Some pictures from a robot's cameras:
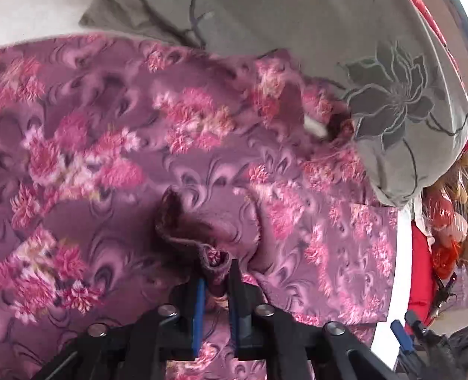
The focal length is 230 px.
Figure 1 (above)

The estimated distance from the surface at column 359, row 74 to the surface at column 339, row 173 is 11.6 cm.
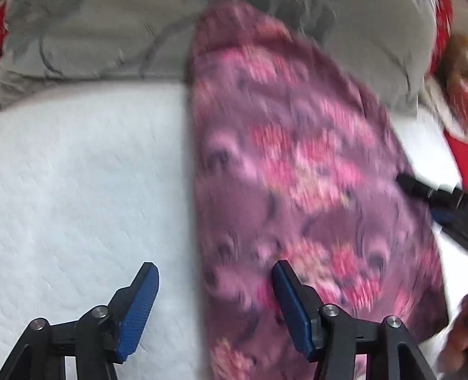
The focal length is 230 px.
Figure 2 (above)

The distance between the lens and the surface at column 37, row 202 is 13.5 cm.
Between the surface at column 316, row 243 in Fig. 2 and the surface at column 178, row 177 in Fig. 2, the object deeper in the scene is the surface at column 178, row 177 in Fig. 2.
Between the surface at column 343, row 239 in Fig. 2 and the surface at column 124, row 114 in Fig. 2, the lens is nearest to the surface at column 343, row 239 in Fig. 2.
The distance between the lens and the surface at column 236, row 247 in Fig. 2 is 11.9 cm.
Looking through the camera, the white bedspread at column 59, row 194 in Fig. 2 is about 14.1 cm away.
